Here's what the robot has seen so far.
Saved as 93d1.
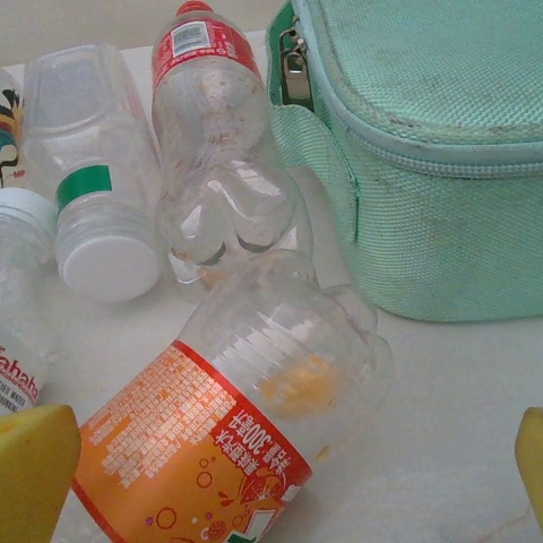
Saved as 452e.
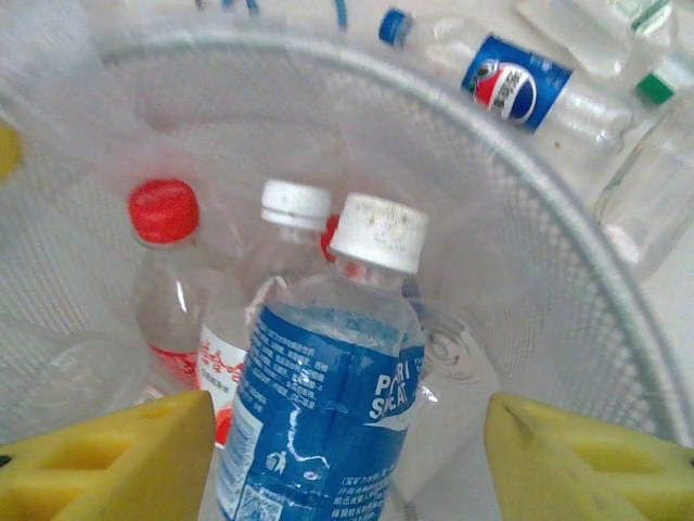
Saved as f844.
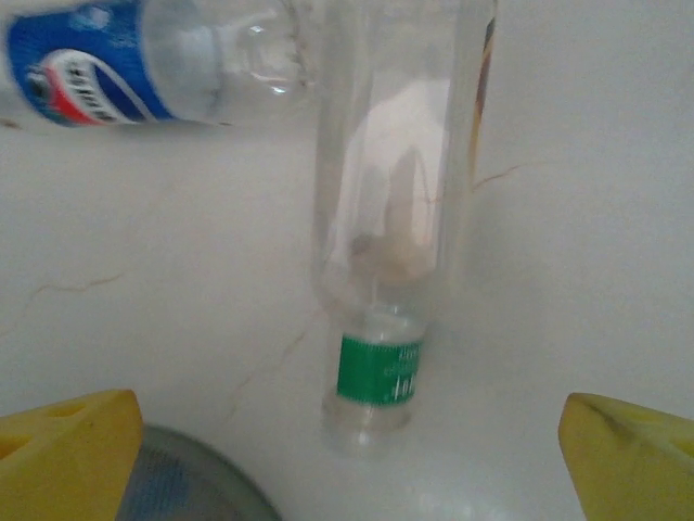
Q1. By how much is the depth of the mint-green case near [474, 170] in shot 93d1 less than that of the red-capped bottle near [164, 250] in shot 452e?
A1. 3.0 inches.

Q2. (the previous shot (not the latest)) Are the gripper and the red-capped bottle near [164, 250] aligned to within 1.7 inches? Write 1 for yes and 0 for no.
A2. 0

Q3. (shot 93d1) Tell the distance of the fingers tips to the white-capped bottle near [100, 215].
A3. 5.1 inches.

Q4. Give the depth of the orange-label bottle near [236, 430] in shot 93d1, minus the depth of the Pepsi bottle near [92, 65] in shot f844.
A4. -2.8 inches.

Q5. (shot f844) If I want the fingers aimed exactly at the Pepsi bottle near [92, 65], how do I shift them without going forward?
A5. Left 4.4 inches, up 2.6 inches.

